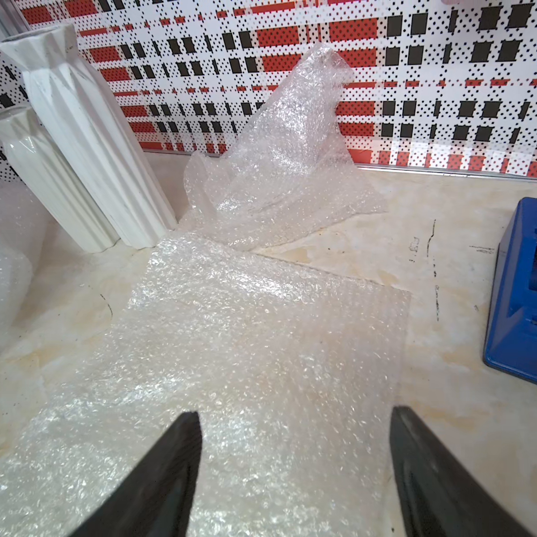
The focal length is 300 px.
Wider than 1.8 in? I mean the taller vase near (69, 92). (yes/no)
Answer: yes
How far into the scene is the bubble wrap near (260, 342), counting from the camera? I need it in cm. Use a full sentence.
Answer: From the viewpoint of this photo, the bubble wrap near (260, 342) is 31.4 cm away.
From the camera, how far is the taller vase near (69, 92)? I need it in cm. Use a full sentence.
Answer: The depth of the taller vase near (69, 92) is 30.2 cm.
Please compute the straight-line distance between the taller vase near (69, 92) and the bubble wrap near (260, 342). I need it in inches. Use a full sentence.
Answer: Taking depth into account, the taller vase near (69, 92) and the bubble wrap near (260, 342) are 12.0 in apart.
